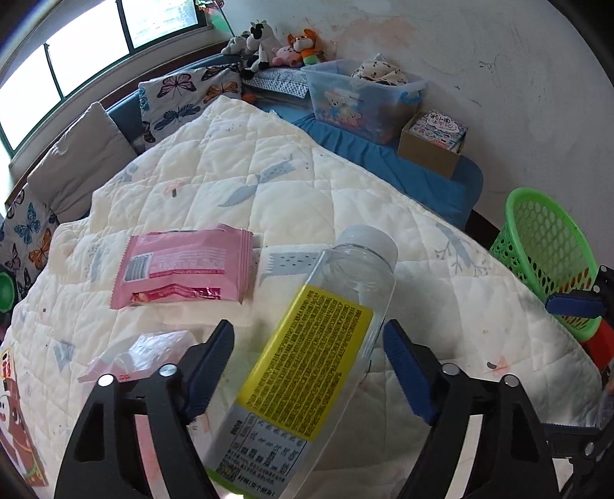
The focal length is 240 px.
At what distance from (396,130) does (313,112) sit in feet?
1.38

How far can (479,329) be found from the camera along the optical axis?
13.2cm

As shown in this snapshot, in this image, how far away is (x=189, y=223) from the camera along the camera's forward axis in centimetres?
20.7

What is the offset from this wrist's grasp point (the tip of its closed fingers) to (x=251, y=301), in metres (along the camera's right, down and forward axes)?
(-0.038, -0.007, 0.030)

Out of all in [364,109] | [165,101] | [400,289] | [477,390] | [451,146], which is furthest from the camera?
[165,101]

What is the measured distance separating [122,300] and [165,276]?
0.06 m

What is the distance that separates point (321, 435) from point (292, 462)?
0.02 m

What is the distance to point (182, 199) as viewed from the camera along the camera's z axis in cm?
22.6

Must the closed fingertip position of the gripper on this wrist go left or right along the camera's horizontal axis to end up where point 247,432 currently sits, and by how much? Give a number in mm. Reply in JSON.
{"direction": "left", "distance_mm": 23}

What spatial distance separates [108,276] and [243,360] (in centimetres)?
17.9

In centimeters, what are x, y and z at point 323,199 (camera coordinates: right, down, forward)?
(1.5, -5.6, 20.7)

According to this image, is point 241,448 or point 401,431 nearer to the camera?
point 241,448

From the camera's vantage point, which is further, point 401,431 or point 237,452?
point 401,431

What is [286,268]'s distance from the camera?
6.78 inches

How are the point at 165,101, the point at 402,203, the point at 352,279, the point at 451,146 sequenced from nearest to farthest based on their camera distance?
the point at 352,279 < the point at 402,203 < the point at 451,146 < the point at 165,101

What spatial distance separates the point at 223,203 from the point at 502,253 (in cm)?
39.5

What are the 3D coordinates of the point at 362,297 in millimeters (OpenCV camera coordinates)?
(25, 16, 102)

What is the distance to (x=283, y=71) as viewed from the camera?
36.06 inches

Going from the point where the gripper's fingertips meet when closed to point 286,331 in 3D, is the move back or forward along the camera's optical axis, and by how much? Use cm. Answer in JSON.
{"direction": "back", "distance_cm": 3.5}

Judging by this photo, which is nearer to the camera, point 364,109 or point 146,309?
point 146,309

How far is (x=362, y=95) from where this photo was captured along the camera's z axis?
0.65m

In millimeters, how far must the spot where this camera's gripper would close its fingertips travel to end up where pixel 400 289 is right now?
72

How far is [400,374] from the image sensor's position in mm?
87

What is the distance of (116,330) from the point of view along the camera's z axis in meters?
0.15

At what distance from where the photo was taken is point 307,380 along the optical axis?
83 millimetres

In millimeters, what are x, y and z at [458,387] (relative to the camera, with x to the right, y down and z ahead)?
(52, 43, 60)
